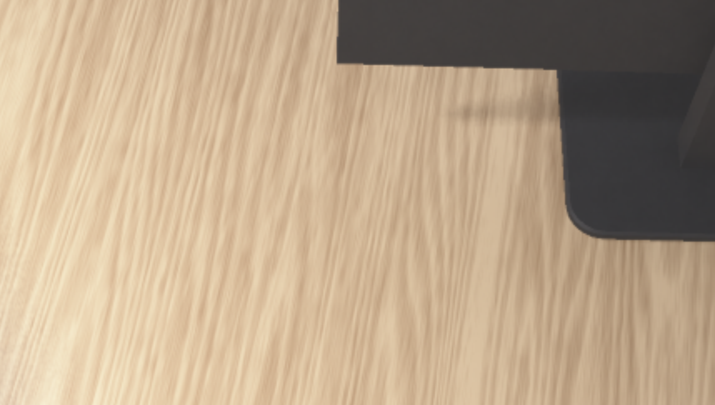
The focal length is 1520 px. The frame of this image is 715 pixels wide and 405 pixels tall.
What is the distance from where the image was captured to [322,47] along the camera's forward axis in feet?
3.718

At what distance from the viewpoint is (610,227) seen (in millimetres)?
1054

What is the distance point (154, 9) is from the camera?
3.759 feet

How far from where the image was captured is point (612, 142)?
3.571 feet

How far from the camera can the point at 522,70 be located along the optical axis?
1.129 meters

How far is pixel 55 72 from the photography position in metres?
1.115

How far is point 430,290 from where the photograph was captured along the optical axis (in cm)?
103.7

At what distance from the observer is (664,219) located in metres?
1.059

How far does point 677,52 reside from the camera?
1002 millimetres
